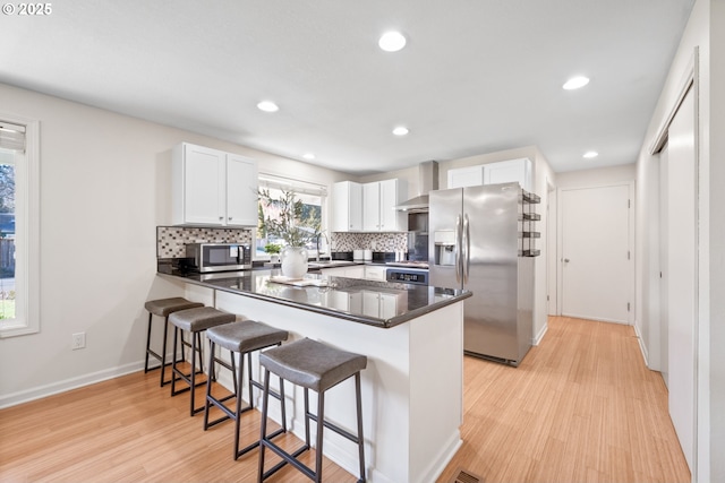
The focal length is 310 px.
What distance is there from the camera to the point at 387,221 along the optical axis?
4.78 metres

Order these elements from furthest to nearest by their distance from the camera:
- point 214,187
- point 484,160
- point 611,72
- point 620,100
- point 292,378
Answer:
point 484,160 → point 214,187 → point 620,100 → point 611,72 → point 292,378

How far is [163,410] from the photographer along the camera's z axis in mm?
2277

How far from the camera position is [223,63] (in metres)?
2.04

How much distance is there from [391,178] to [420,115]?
7.48 ft

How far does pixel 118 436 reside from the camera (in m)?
1.98

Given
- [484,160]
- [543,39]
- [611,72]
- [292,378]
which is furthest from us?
[484,160]

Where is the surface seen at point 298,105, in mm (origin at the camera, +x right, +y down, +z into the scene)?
(-551, -1170, 2676)

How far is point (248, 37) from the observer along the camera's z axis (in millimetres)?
1772

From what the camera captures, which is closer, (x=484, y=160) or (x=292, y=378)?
(x=292, y=378)

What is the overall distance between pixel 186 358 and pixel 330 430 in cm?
218

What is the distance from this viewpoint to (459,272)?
3.37 metres

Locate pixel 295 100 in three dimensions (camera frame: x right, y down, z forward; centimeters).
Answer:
(-56, -117, 257)

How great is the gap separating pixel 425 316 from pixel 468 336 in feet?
6.85

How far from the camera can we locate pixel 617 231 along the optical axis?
4613 millimetres

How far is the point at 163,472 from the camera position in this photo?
167 centimetres

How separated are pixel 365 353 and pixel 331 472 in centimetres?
68

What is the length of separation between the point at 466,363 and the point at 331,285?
6.06 feet

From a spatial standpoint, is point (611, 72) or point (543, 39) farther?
point (611, 72)

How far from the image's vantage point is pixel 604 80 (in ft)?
7.22

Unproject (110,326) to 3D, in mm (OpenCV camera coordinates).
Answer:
(-2272, 766, 2803)

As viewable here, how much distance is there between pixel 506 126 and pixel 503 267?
1397 mm
